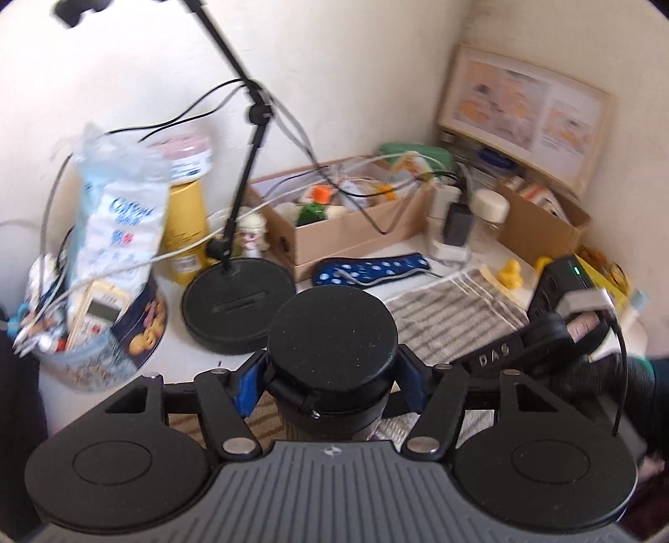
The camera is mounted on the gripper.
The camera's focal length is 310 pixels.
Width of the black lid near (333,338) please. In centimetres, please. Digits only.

4.9

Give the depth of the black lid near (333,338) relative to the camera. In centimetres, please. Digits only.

11.9

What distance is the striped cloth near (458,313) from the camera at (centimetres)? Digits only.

41.4

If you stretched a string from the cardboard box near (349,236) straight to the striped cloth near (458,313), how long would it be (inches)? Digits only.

7.6

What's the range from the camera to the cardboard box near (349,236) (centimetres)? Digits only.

45.8

